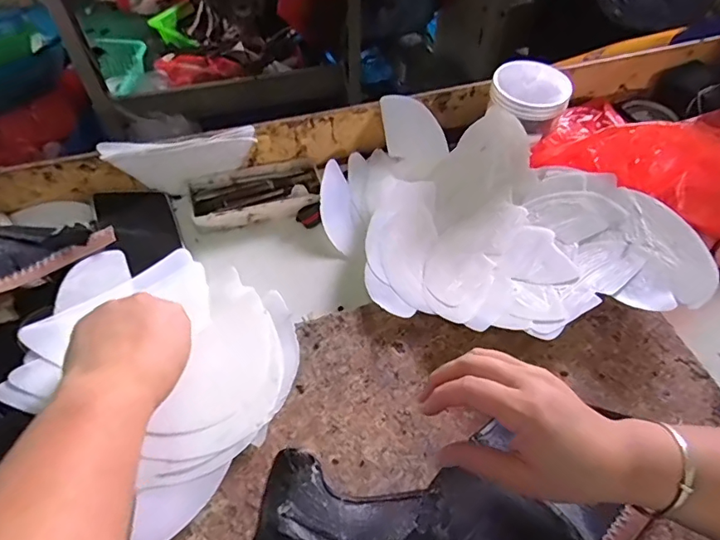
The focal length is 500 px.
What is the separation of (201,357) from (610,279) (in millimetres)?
369

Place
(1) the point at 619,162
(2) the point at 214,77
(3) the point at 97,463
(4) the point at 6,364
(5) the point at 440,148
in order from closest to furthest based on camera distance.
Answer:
(3) the point at 97,463 < (4) the point at 6,364 < (1) the point at 619,162 < (5) the point at 440,148 < (2) the point at 214,77

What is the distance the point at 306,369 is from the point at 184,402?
0.099 metres

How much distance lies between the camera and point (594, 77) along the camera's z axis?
701 mm

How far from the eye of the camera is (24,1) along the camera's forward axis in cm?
143.6

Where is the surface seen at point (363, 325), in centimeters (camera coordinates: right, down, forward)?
(0.4, 5.1, 45.6)

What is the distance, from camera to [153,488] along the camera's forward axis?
36.4 cm

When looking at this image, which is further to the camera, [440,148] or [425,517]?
[440,148]

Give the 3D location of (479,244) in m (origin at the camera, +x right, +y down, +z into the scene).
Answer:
(0.123, -0.026, 0.499)

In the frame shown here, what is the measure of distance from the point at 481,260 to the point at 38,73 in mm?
1613

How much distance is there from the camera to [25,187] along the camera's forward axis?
1.768 feet

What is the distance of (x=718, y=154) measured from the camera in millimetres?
494

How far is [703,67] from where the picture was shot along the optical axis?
2.194 ft

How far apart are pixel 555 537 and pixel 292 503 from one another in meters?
0.185

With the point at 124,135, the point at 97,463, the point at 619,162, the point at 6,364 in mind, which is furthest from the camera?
the point at 124,135

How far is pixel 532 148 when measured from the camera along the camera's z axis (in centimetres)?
55.1

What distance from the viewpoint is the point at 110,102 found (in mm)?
1566

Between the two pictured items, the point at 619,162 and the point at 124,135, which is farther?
the point at 124,135

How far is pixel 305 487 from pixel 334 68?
1.718 m

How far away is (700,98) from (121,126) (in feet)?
5.112

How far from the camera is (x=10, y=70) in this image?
4.900ft

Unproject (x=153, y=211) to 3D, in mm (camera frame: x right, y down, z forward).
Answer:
(-229, -65, 566)

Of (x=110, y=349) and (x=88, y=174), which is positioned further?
(x=88, y=174)
